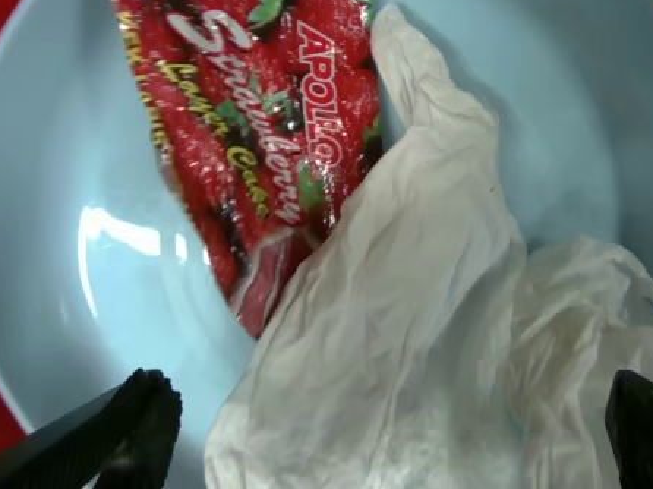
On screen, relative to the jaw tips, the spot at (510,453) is lower.
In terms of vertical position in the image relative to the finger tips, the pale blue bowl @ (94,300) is further up.
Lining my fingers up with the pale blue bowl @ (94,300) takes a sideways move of 81 millimeters to the left.
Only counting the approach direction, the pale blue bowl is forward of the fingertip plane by 36 millimeters.
